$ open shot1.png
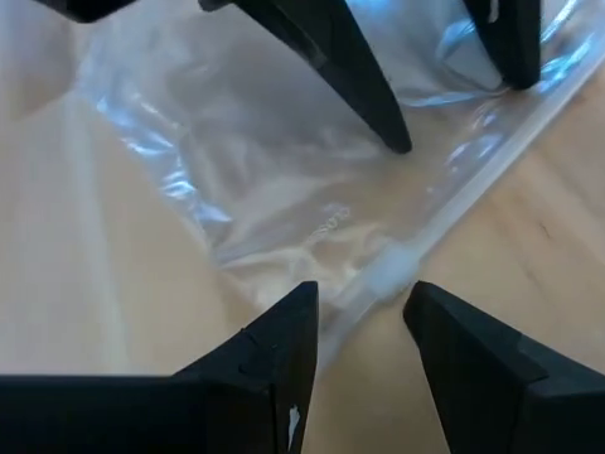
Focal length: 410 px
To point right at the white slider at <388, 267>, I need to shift six millimetres right and six millimetres up.
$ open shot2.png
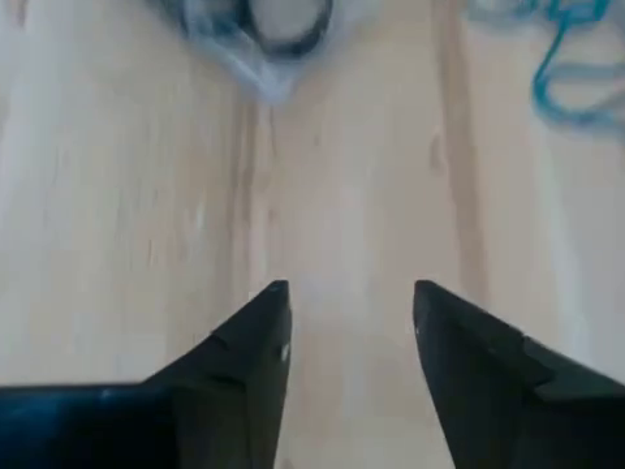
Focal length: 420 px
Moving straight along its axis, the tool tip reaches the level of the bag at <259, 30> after one hundred fifty-three millimetres.
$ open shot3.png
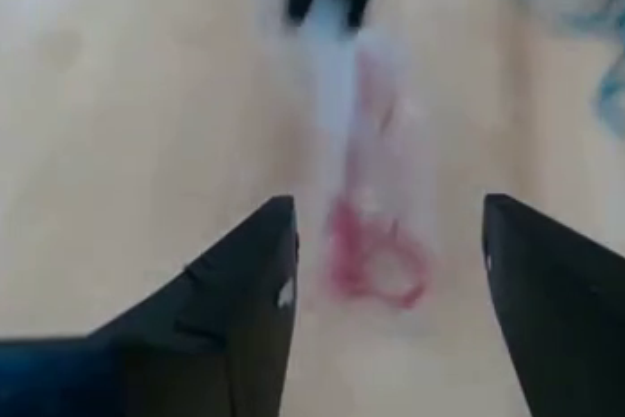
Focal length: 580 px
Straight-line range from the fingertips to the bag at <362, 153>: one hundred sixty-five millimetres.
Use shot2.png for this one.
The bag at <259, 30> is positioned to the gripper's left.
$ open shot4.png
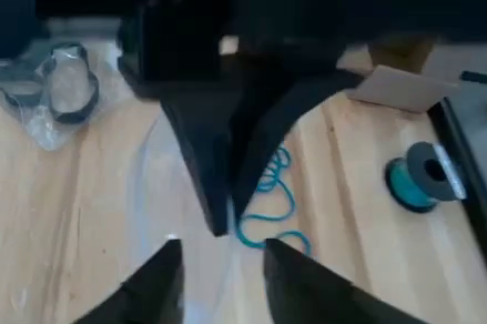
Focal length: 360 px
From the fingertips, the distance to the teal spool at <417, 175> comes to three hundred thirty-one millimetres.
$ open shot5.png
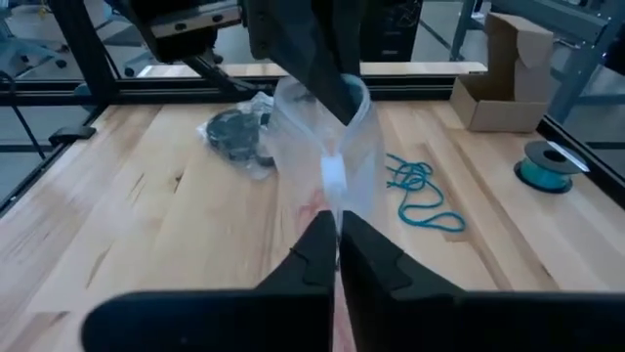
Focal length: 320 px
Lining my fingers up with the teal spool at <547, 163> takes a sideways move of two hundred eighty millimetres right.
